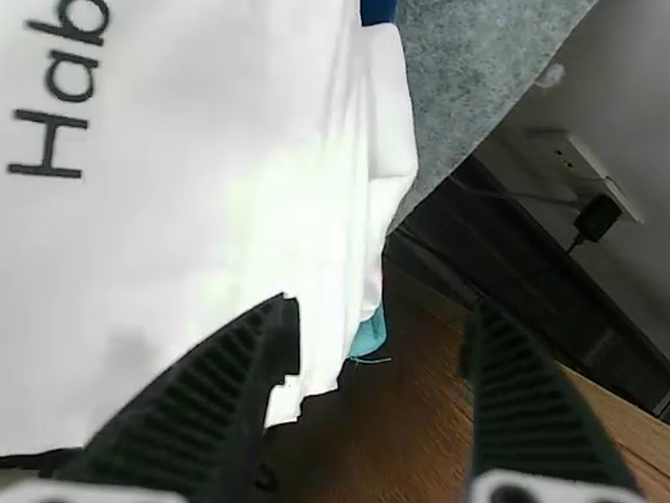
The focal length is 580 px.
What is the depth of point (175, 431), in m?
0.091
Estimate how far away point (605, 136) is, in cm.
74.9
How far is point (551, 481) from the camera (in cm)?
8.1
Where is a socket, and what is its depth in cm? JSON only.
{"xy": [576, 163], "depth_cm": 83.3}
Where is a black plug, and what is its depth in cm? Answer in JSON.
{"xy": [596, 217], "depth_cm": 85.0}
